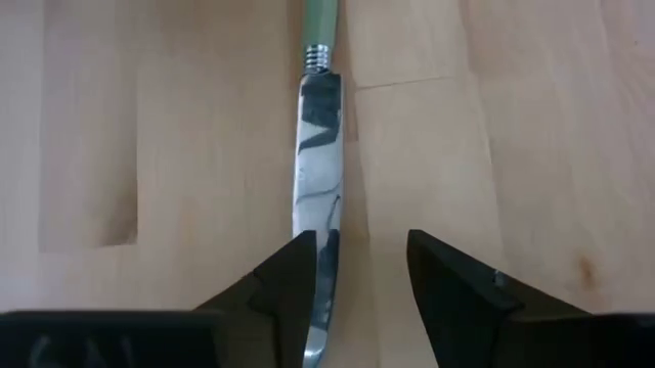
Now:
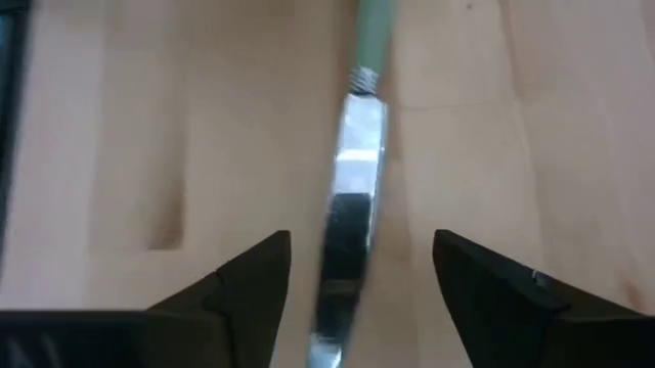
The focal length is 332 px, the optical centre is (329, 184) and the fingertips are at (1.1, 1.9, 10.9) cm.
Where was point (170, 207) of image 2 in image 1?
[122, 203]
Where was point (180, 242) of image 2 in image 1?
[134, 239]
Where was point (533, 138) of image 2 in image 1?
[490, 117]
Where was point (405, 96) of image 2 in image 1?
[360, 74]
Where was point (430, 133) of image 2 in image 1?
[386, 113]
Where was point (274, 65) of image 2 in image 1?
[224, 51]
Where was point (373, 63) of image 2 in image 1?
[325, 41]
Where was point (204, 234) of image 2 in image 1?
[157, 229]
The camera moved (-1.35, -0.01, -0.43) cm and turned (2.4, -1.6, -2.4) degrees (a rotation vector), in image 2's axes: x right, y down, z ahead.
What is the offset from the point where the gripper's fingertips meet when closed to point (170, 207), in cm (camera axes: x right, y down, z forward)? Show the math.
In image 1: (122, 203)
Lens distortion: small
Corrected for the turn = (122, 203) rotated by (-2.4, 1.6, 2.4) degrees = (133, 208)
Disparity in x = 133 - 170 = -37 px
Pixels from centre = 133 - 329 = -196 px
Depth = (focal length * move right - pixels from centre * move ahead) / disparity = (332 * (-1.35) - (-196) * (-0.43)) / (-37) = (-448.2 - 84.28) / (-37) = -532.48 / (-37) = 14.4 cm
Right of the camera = (x - centre x) * depth / focal length = (170 - 329) * 14.4 / 332 = -6.9 cm
Down from the camera = (y - centre y) * depth / focal length = (207 - 184) * 14.4 / 332 = 1.0 cm
Offset = (right, down, depth) - fingertips = (-6.9, 1.0, 14.4) - (1.1, 1.9, 10.9) = (-8.0, -0.9, 3.5) cm
Would the fingertips close on that exact spot? no
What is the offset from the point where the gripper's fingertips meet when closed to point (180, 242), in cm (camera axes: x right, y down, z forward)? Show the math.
In image 1: (134, 239)
Lens distortion: small
Corrected for the turn = (134, 239) rotated by (-2.4, 1.6, 2.4) degrees = (143, 244)
Disparity in x = 143 - 180 = -37 px
Pixels from centre = 143 - 329 = -186 px
Depth = (focal length * move right - pixels from centre * move ahead) / disparity = (332 * (-1.35) - (-186) * (-0.43)) / (-37) = (-448.2 - 79.98) / (-37) = -528.18 / (-37) = 14.3 cm
Right of the camera = (x - centre x) * depth / focal length = (180 - 329) * 14.3 / 332 = -6.4 cm
Down from the camera = (y - centre y) * depth / focal length = (242 - 184) * 14.3 / 332 = 2.5 cm
Offset = (right, down, depth) - fingertips = (-6.4, 2.5, 14.3) - (1.1, 1.9, 10.9) = (-7.5, 0.6, 3.4) cm
Would the fingertips close on that exact spot? no
